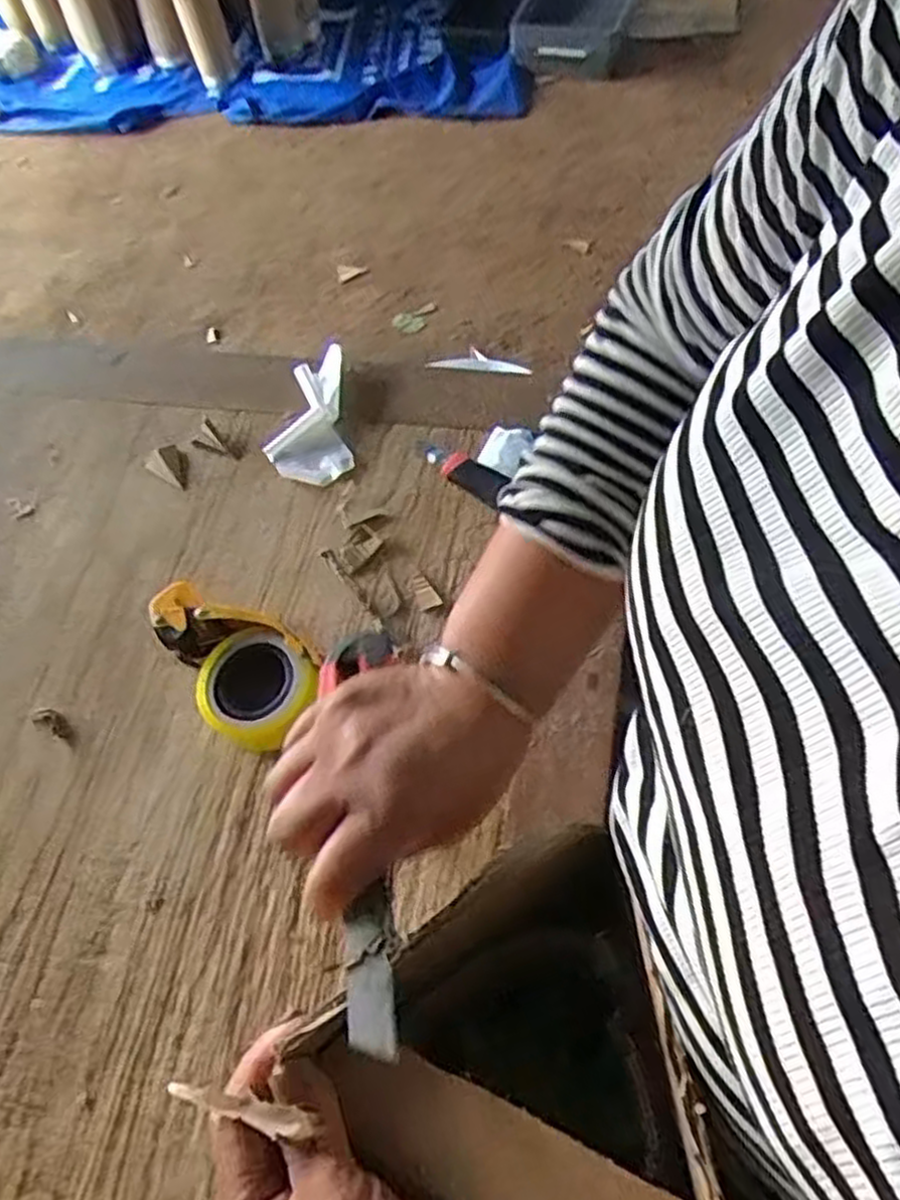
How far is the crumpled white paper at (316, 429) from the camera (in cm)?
87.2
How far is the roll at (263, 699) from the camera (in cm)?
71.3
